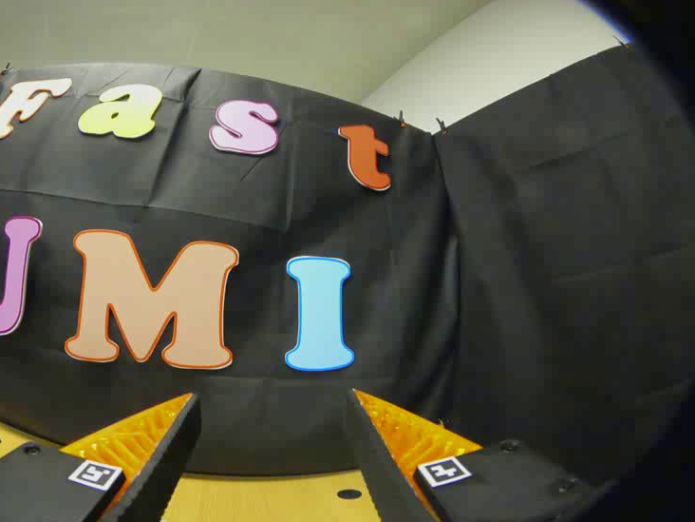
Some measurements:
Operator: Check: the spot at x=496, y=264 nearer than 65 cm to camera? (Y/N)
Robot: N
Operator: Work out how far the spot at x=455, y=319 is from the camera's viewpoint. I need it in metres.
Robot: 0.917 m
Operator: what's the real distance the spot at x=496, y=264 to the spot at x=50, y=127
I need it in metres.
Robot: 1.311 m
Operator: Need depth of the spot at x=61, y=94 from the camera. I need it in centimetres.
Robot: 40.0 cm
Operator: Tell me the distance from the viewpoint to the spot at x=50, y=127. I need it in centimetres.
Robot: 39.0 cm
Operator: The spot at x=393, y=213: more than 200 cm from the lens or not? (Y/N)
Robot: N
